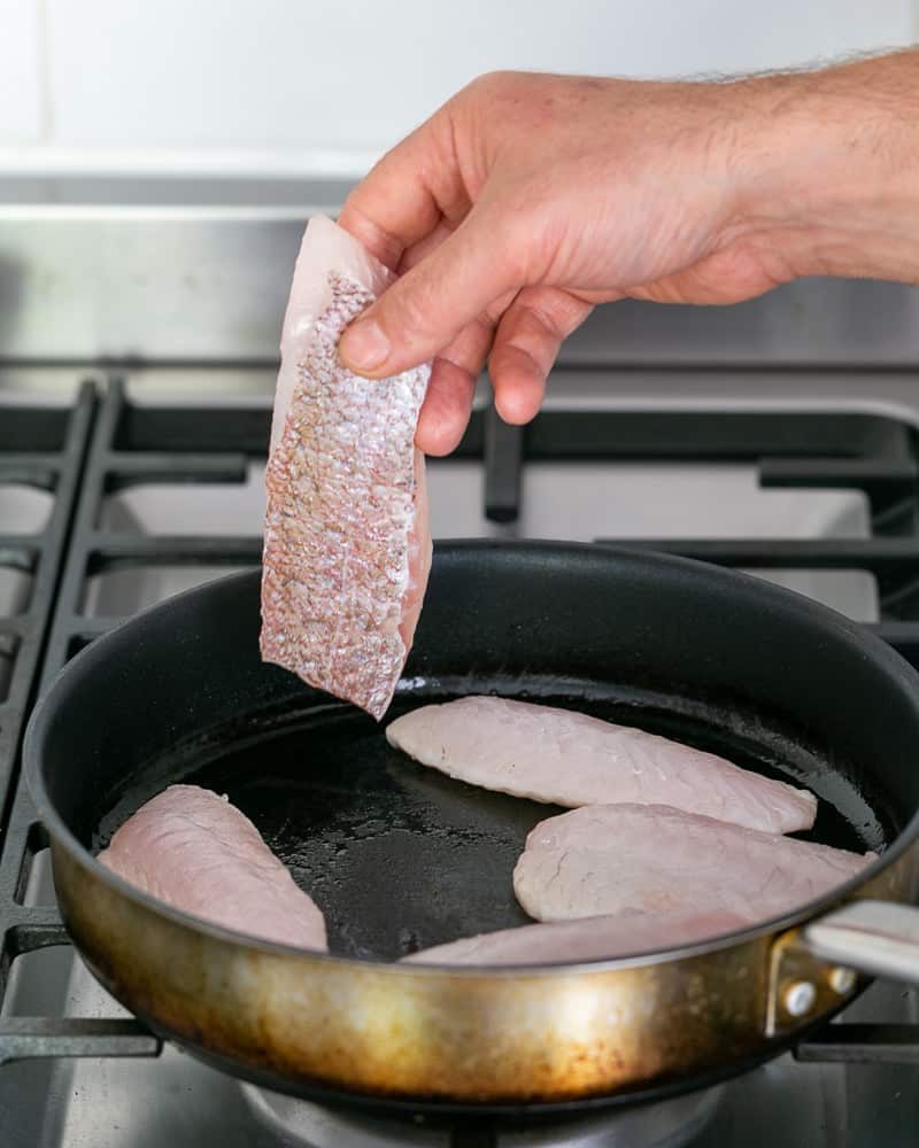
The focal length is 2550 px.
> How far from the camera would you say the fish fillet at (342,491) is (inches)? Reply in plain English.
The z-distance from the camera to the fish fillet at (342,491) is 32.4 inches.
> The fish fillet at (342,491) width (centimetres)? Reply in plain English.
A gripper closing on the fish fillet at (342,491) needs an opening of about 4.9 centimetres.
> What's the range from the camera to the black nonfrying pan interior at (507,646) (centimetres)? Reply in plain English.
The z-distance from the camera to the black nonfrying pan interior at (507,646) is 89.7 centimetres.
